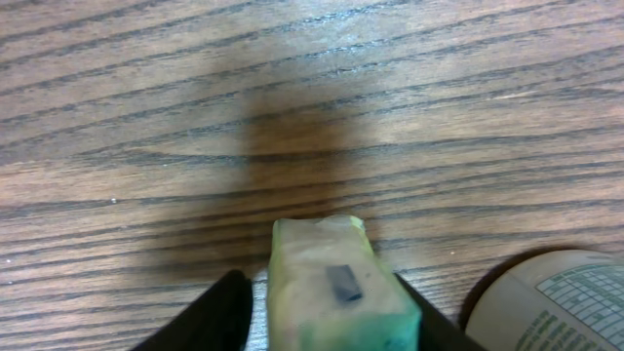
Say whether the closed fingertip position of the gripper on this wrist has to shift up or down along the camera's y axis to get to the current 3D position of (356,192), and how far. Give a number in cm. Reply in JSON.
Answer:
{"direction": "up", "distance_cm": 2.9}

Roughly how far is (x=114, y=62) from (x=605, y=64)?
14.2cm

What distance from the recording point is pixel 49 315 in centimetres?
10.1

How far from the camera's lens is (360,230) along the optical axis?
0.094m

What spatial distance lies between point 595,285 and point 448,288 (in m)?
0.038

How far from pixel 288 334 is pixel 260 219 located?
43mm

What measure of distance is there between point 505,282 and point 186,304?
0.104m

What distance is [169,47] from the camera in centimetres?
8.6

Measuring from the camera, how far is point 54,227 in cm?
9.5

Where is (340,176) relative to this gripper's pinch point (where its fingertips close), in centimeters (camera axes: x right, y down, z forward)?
(0.9, -3.3, 0.1)

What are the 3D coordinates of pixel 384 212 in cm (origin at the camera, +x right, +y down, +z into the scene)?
(2.2, 1.1, 10.0)

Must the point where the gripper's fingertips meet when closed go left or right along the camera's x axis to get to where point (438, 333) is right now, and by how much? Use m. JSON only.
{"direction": "right", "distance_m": 0.025}

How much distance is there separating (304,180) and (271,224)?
17mm

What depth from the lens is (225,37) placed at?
3.41 inches

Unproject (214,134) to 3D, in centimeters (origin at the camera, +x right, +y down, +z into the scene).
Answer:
(-2.8, -1.2, 9.2)

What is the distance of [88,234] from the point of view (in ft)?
0.316

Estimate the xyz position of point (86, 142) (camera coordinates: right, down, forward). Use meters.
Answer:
(-0.066, -0.010, 0.091)

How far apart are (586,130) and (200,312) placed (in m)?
0.121

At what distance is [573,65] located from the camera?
0.305 feet

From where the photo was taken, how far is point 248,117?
0.300 ft

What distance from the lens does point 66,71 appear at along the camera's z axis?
0.086 m

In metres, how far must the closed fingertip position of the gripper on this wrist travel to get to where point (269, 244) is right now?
0.018
